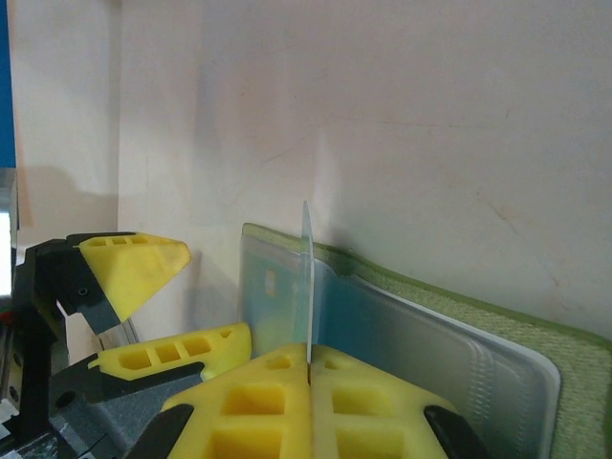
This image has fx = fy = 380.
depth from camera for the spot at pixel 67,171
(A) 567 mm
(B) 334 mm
A

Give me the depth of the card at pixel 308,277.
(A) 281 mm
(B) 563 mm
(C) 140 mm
C

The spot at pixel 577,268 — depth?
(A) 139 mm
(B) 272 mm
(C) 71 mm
C

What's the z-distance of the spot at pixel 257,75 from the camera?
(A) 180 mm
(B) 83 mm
A

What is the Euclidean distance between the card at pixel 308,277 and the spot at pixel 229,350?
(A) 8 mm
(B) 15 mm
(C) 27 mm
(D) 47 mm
D

